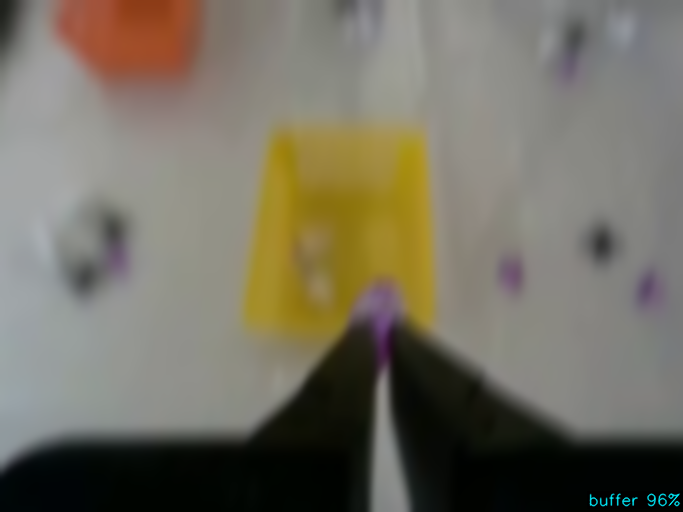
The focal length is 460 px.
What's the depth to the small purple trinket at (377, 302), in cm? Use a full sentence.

In camera coordinates, the small purple trinket at (377, 302) has a depth of 11.5 cm.

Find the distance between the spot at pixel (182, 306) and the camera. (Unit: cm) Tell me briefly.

The spot at pixel (182, 306) sits 33.3 cm from the camera.

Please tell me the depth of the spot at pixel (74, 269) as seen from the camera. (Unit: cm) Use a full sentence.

Seen from the camera, the spot at pixel (74, 269) lies at a depth of 34.6 cm.

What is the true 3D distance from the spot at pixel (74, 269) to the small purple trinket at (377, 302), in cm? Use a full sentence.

The 3D distance between the spot at pixel (74, 269) and the small purple trinket at (377, 302) comes to 31.3 cm.

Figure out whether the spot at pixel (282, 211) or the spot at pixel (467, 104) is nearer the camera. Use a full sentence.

Of the spot at pixel (467, 104) and the spot at pixel (282, 211), the lower depth value goes to the spot at pixel (282, 211).

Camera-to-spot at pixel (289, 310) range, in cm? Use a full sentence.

The distance from the camera to the spot at pixel (289, 310) is 32.1 cm.

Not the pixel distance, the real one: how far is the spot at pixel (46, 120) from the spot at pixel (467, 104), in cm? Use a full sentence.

From the spot at pixel (46, 120) to the spot at pixel (467, 104) it is 38.4 cm.

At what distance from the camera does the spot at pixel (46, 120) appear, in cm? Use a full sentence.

The range from the camera to the spot at pixel (46, 120) is 41.7 cm.

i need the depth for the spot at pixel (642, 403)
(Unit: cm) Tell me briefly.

The depth of the spot at pixel (642, 403) is 29.6 cm.

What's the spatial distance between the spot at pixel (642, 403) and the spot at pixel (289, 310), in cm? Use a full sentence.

The real-world distance between the spot at pixel (642, 403) and the spot at pixel (289, 310) is approximately 24.0 cm.

